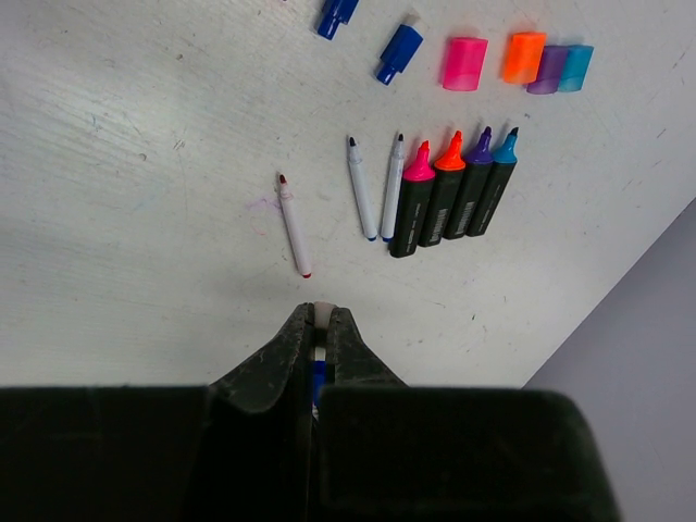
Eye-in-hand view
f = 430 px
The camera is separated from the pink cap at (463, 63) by 27 cm.
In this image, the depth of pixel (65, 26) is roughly 18 cm.
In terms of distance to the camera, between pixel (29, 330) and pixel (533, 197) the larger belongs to pixel (533, 197).
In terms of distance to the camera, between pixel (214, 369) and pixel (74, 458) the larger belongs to pixel (214, 369).
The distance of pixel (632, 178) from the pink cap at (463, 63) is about 33 cm.
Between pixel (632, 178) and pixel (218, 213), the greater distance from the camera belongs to pixel (632, 178).
